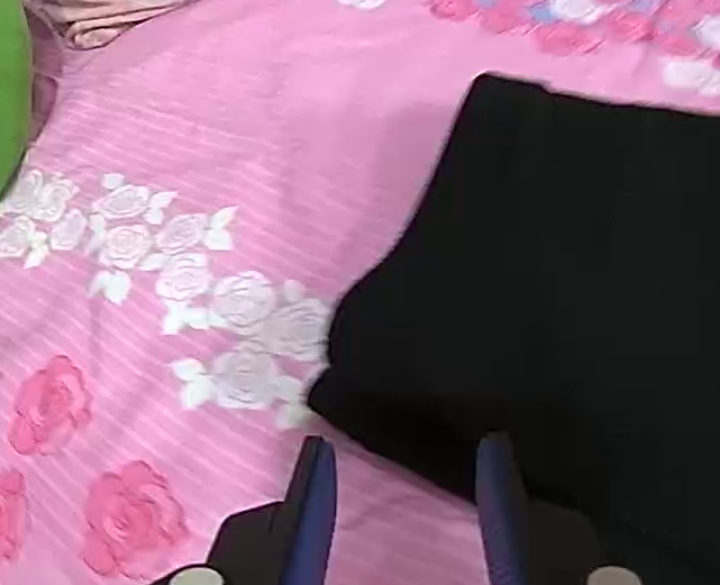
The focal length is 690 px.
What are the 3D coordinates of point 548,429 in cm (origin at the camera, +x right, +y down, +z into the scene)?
(5.0, 3.7, 17.8)

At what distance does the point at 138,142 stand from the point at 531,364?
22.7 centimetres

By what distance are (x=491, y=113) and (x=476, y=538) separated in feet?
0.524

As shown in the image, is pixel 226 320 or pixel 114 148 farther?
pixel 114 148

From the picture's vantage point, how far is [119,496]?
20.8 cm

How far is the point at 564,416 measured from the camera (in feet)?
0.593

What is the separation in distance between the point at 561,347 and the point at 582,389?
0.015m

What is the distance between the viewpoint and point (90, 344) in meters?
0.248

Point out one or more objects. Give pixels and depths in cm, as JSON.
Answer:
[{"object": "bedsheet", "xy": [209, 174], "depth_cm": 29.9}]

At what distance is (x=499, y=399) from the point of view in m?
0.183

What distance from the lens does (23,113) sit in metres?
0.318

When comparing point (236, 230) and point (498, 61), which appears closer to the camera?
point (236, 230)

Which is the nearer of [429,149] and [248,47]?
[429,149]

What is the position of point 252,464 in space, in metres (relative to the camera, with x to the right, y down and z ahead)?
(-0.034, 0.054, 0.213)

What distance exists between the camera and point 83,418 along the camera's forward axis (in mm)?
228

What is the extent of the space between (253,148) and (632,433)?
0.676 ft

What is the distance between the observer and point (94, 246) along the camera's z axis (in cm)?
27.9

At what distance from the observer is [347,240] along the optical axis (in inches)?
10.48
